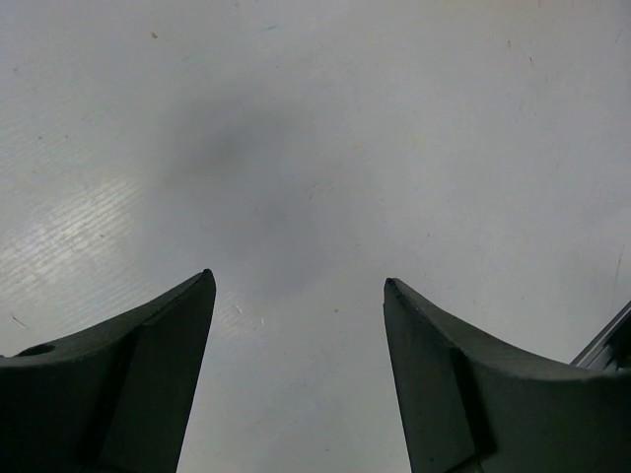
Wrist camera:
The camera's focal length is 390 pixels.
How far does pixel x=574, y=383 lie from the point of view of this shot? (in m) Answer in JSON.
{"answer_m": 0.042}
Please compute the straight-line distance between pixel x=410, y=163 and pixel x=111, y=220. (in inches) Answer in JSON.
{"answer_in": 10.5}
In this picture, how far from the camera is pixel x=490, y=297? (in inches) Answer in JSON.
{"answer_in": 17.3}
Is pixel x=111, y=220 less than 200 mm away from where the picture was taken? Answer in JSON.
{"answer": false}
